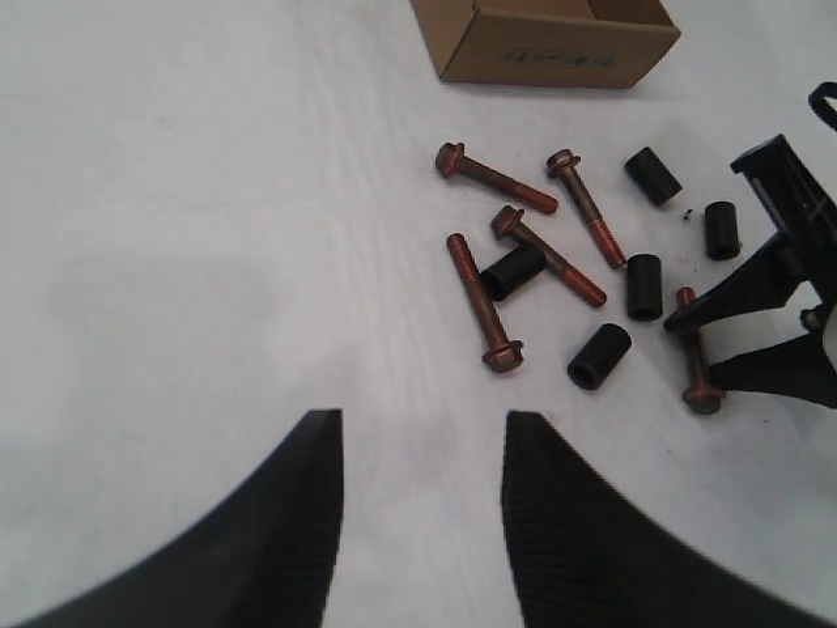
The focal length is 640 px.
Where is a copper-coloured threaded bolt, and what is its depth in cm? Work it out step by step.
Location: (506, 223)
Endpoints: (497, 214), (605, 293)
Size in the image = √((605 − 497)² + (293 − 214)²) = 134 px
Physical size ≈ 7.3 cm
Depth = focal length × physical size ÷ size in the image = 640 × 7.3 ÷ 134 = 34.9 cm
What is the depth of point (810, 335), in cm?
28.5
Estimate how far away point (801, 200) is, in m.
0.28
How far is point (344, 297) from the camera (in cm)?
31.0
